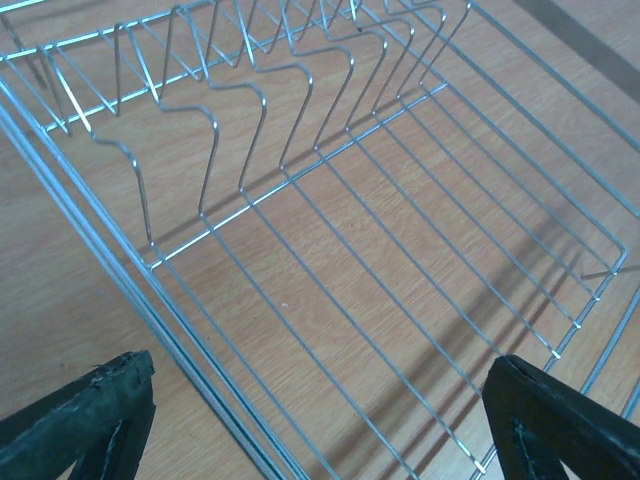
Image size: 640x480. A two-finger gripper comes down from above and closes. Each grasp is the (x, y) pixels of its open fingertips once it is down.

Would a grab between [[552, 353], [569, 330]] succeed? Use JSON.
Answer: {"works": false, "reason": "too_narrow"}

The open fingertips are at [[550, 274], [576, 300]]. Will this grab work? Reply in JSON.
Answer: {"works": false, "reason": "misses"}

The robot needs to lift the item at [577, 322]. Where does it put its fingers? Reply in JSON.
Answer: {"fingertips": [[547, 327], [575, 355]]}

